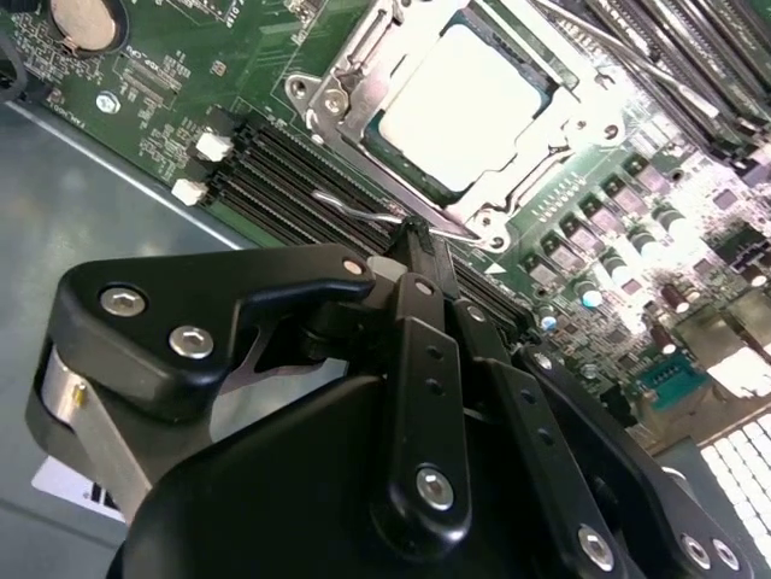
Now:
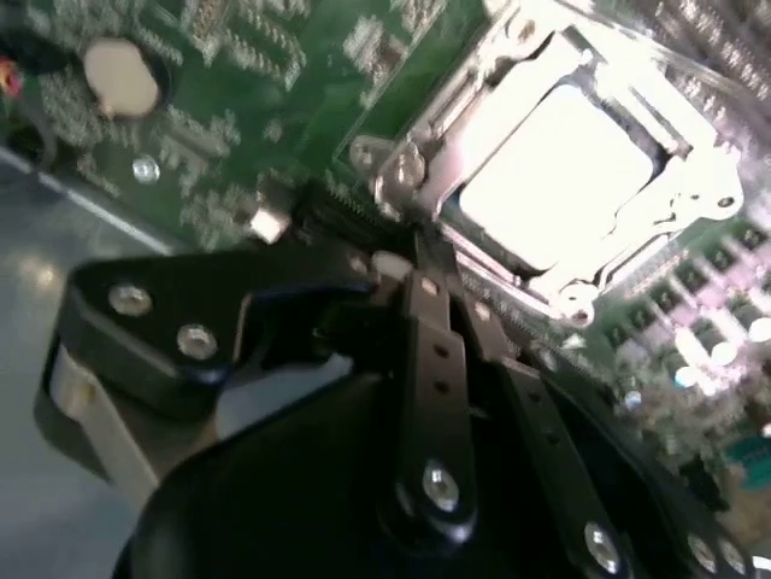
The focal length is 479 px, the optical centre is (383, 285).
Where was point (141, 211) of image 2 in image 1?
[105, 143]
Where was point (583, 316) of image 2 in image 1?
[499, 241]
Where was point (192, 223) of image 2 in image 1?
[150, 154]
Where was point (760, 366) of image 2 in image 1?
[659, 290]
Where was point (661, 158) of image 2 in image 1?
[550, 90]
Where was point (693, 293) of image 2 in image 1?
[592, 218]
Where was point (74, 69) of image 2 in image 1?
[42, 8]
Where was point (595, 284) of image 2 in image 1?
[506, 210]
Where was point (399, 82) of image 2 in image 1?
[323, 20]
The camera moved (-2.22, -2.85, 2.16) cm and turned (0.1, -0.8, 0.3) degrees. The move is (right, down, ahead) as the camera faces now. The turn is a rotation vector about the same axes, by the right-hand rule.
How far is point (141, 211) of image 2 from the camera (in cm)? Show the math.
Match in image 1: (105, 143)
Lens distortion: small
With the camera's turn undone = (105, 143) rotated by (-0.1, 0.8, -0.3) degrees = (113, 146)
Parallax in y = 146 − 211 = -65 px
Pixels from centre = 146 − 285 = -139 px
Depth = (focal length × move down − pixels from centre × move ahead) / parallax = (479 × (-2.85) − (-139) × 2.16) / (-65) = (-1365.15 − (-300.24)) / (-65) = -1064.91 / (-65) = 16.4 cm
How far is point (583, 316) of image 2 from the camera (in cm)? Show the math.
Match in image 1: (499, 241)
Lens distortion: small
With the camera's turn undone = (499, 241) rotated by (-0.1, 0.8, -0.3) degrees = (506, 241)
Parallax in x = 506 − 583 = -77 px
Pixels from centre = 506 − 383 = 123 px
Depth = (focal length × move right − pixels from centre × move ahead) / parallax = (479 × (-2.22) − 123 × 2.16) / (-77) = (-1063.38 − 265.68) / (-77) = -1329.06 / (-77) = 17.3 cm
